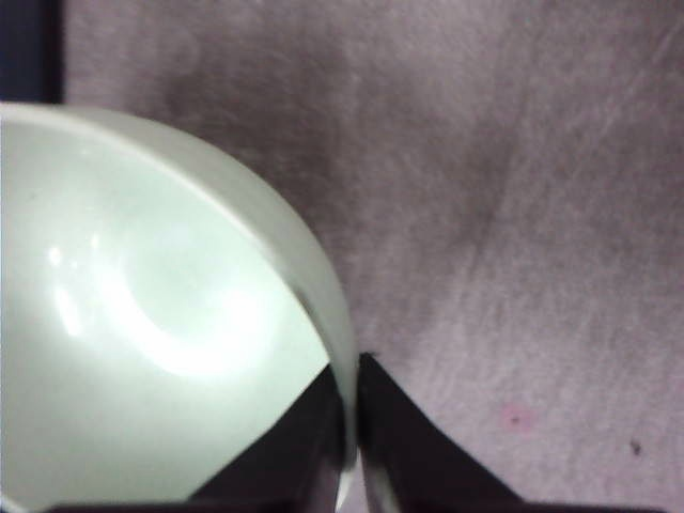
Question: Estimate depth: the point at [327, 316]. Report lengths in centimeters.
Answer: 9.7 centimeters

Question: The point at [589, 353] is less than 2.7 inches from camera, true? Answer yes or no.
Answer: no

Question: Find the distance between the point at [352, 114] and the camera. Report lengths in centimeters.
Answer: 16.1 centimeters

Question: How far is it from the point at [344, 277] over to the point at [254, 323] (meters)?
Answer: 0.034 meters

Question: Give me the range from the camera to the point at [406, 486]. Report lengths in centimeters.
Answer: 7.0 centimeters

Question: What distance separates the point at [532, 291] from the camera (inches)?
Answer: 6.1 inches

